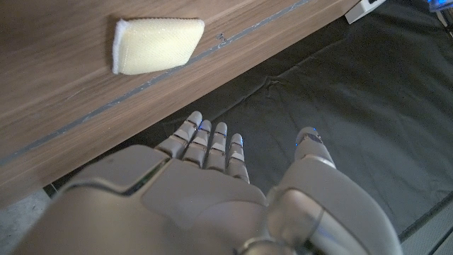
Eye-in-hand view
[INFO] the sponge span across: 63 millimeters
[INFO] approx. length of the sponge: 102 millimeters
